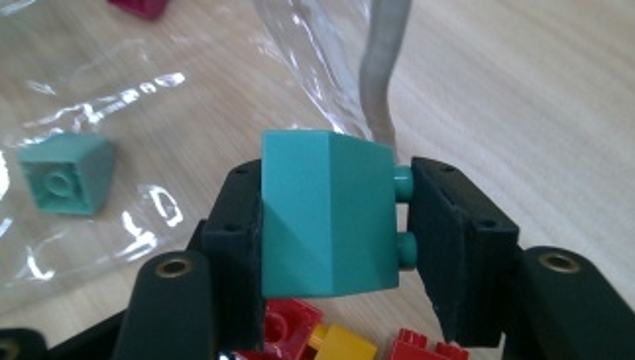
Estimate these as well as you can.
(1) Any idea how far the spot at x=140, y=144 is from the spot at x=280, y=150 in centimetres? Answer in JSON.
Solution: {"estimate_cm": 17.0}
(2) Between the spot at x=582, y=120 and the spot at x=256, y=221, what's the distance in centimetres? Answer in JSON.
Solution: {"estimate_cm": 20.0}
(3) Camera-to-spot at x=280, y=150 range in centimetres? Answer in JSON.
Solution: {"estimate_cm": 8.5}
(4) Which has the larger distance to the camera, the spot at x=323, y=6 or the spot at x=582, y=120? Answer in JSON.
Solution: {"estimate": "spot at x=323, y=6"}
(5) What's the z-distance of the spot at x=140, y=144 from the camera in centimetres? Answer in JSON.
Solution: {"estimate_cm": 23.0}
